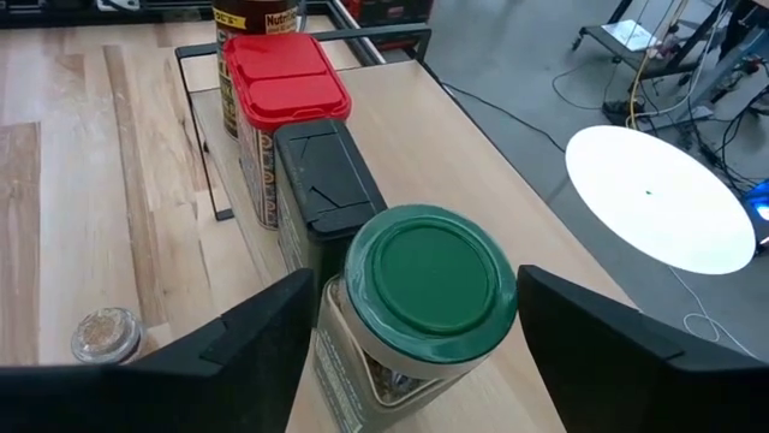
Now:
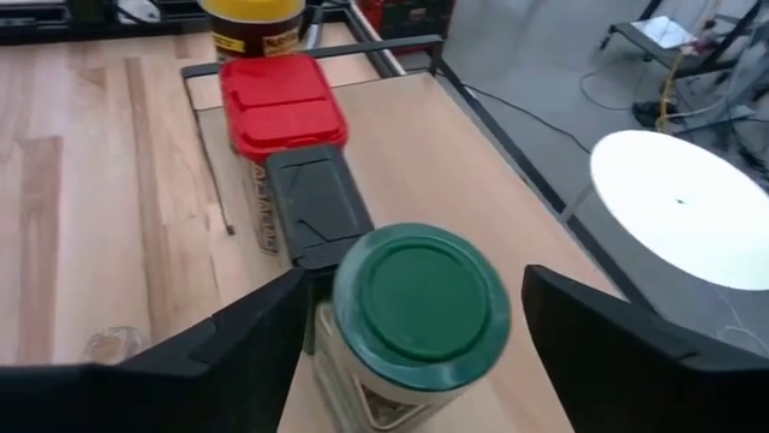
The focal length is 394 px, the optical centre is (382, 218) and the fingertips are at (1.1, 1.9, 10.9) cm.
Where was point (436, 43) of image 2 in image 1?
[424, 33]
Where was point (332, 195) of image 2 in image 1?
[340, 165]
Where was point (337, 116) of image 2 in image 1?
[339, 89]
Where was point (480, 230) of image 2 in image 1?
[478, 215]
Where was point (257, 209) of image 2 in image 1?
[261, 182]
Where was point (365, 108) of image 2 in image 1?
[357, 93]
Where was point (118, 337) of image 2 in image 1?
[112, 318]
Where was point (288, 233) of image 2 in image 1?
[301, 200]
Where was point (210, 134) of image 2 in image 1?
[205, 116]
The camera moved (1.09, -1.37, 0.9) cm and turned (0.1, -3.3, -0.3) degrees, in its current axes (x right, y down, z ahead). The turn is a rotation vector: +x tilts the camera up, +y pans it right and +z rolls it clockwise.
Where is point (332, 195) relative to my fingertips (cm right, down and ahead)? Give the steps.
Same point in image 1: (340, 165)
Lens distortion: small
With the camera's turn undone = (340, 165) rotated by (-0.1, 3.3, 0.3) degrees = (363, 166)
Shift in x = 363 − 332 = 31 px
Pixels from centre = 363 − 382 = -19 px
Depth = (focal length × move right − pixels from centre × move ahead) / shift = (394 × 1.09 − (-19) × 0.9) / 31 = (429.46 − (-17.1)) / 31 = 446.56 / 31 = 14.4 cm
Right of the camera = (x − centre x) × depth / focal length = (332 − 382) × 14.4 / 394 = -1.8 cm
Down from the camera = (y − centre y) × depth / focal length = (195 − 218) × 14.4 / 394 = -0.8 cm
From the fingertips = (right, down, depth) − fingertips = (-1.8, -0.8, 14.4) − (1.1, 1.9, 10.9) = (-2.9, -2.7, 3.5) cm
Would the fingertips close on that exact spot? no
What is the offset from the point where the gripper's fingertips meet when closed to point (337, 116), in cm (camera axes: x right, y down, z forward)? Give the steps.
Same point in image 1: (339, 89)
Lens distortion: small
With the camera's turn undone = (339, 89) rotated by (-0.1, 3.3, 0.3) degrees = (363, 90)
Shift in x = 363 − 337 = 26 px
Pixels from centre = 363 − 382 = -19 px
Depth = (focal length × move right − pixels from centre × move ahead) / shift = (394 × 1.09 − (-19) × 0.9) / 26 = (429.46 − (-17.1)) / 26 = 446.56 / 26 = 17.2 cm
Right of the camera = (x − centre x) × depth / focal length = (337 − 382) × 17.2 / 394 = -2.0 cm
Down from the camera = (y − centre y) × depth / focal length = (116 − 218) × 17.2 / 394 = -4.5 cm
From the fingertips = (right, down, depth) − fingertips = (-2.0, -4.5, 17.2) − (1.1, 1.9, 10.9) = (-3.1, -6.4, 6.3) cm
Would the fingertips close on that exact spot? no
